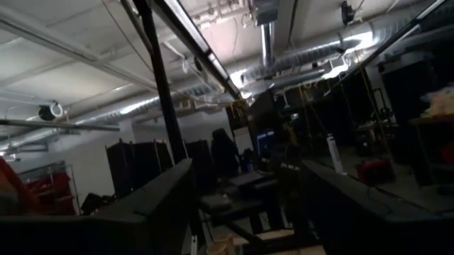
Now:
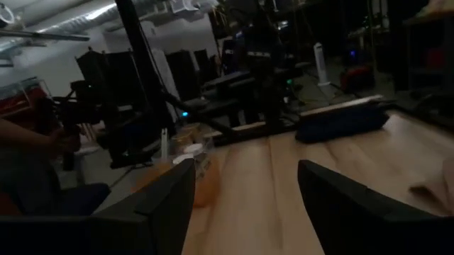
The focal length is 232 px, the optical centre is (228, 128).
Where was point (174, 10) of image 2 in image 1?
[196, 106]
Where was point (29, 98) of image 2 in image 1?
[53, 181]
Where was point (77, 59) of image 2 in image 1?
[107, 149]
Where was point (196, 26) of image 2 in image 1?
[214, 118]
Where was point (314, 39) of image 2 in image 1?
[326, 131]
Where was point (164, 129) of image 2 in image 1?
[194, 237]
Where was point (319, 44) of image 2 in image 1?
[332, 137]
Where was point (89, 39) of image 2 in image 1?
[119, 129]
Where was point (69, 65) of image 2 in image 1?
[98, 152]
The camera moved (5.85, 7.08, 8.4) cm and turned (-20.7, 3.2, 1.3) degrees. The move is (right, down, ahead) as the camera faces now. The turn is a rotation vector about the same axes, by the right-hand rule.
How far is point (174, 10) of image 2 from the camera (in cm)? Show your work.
Same point in image 1: (196, 106)
Lens distortion: small
Without the rotation = (196, 106) rotated by (20.7, -3.2, -1.3) degrees = (177, 15)
Shift in y = 15 - 10 = 5 px, too small to triangulate
Depth by eye: about 466.3 cm
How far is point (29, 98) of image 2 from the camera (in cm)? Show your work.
Same point in image 1: (53, 181)
Lens distortion: small
Without the rotation = (53, 181) rotated by (20.7, -3.2, -1.3) degrees = (36, 101)
Shift in x = 36 - 29 = 7 px, too small to triangulate
Depth by eye: about 363.8 cm
